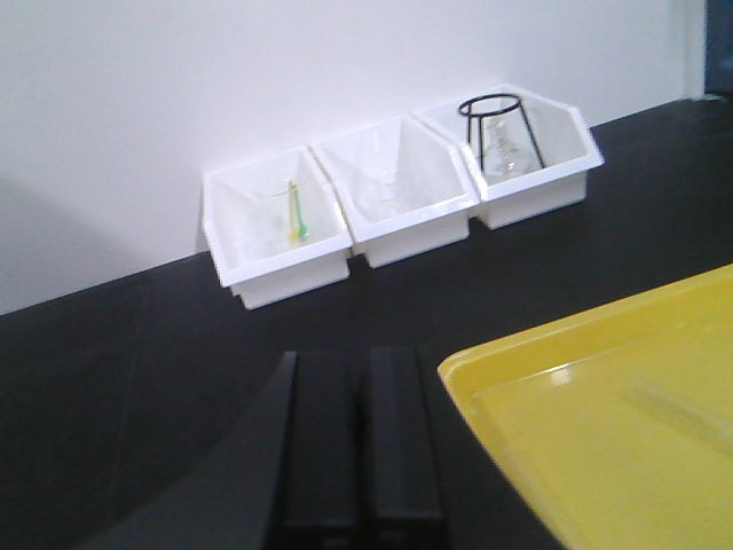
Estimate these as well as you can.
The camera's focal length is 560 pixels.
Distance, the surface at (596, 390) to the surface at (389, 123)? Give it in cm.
49.6
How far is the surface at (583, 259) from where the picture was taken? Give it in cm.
60.2
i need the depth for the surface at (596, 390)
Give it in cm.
44.6
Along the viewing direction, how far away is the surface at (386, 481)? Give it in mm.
79
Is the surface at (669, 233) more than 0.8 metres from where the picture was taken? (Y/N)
N
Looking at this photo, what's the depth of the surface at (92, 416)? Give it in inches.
22.3
